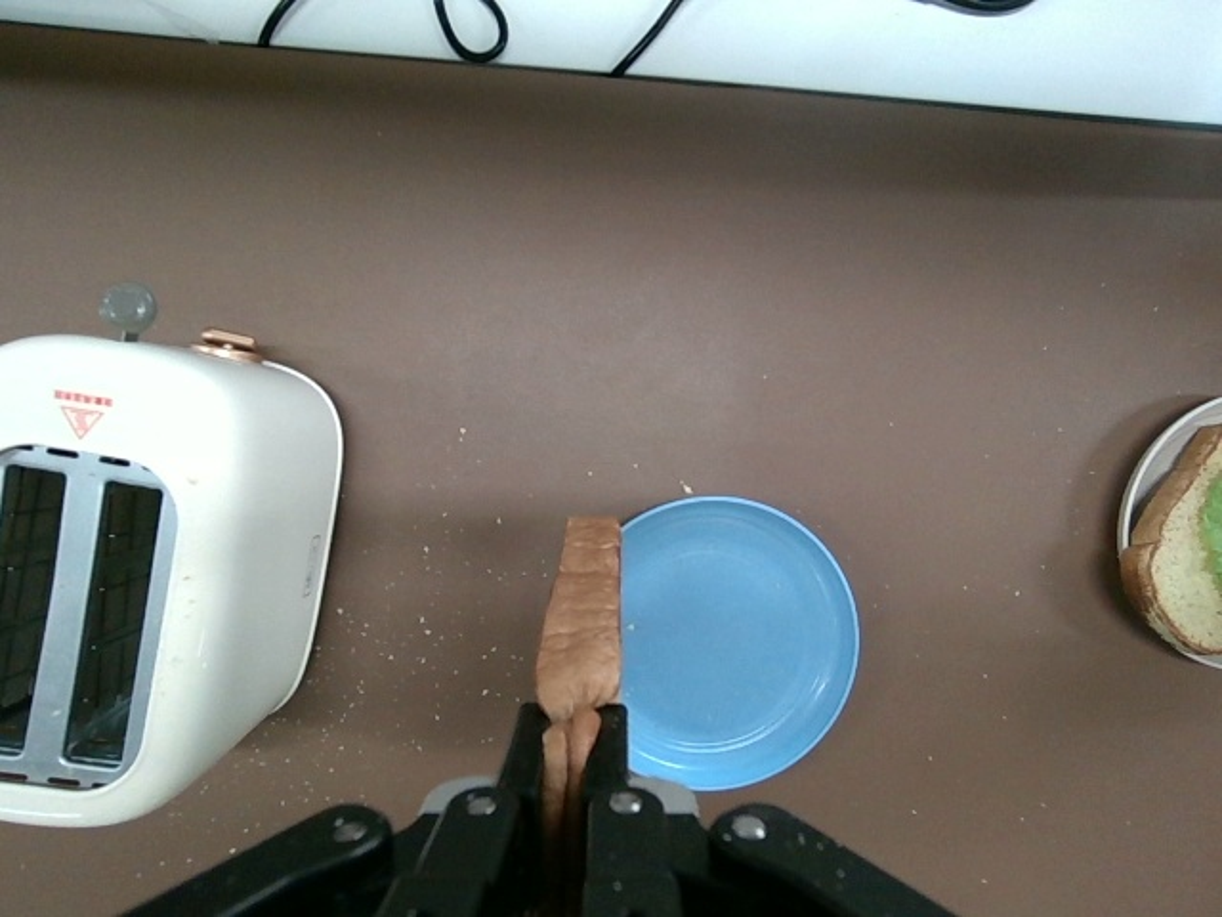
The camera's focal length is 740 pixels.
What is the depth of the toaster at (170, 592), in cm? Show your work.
Real size ~ 20.7 cm
Opposite edges: (170, 346), (170, 797)
Apparent size = 797 - 346 = 451 px
Distance = focal length * real size / apparent size = 740 * 20.7 / 451 = 34.0 cm
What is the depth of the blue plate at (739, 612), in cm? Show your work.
Real size ~ 19.5 cm
Opposite edges: (740, 499), (740, 786)
Apparent size = 786 - 499 = 287 px
Distance = focal length * real size / apparent size = 740 * 19.5 / 287 = 50.3 cm
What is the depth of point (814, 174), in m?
0.501
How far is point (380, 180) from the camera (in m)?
0.479
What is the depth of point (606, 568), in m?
0.208
